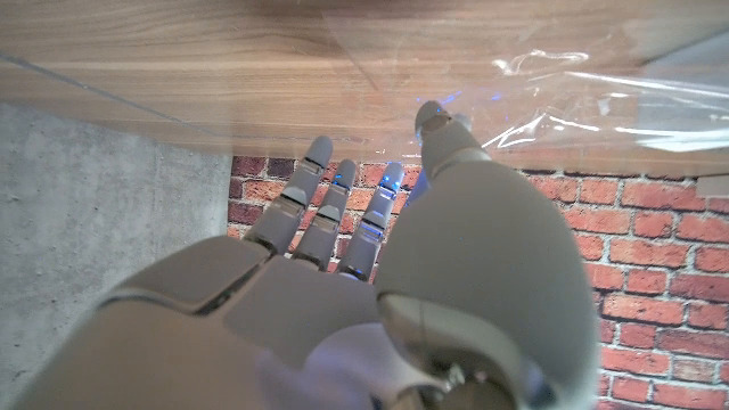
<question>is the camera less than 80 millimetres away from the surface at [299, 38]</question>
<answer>no</answer>
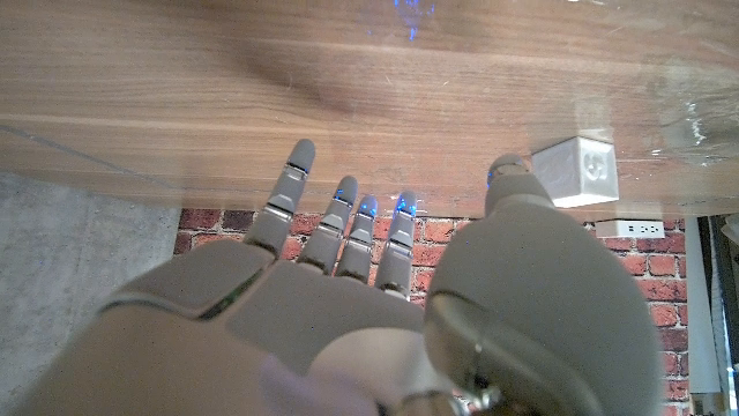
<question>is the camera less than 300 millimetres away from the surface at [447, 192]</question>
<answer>no</answer>
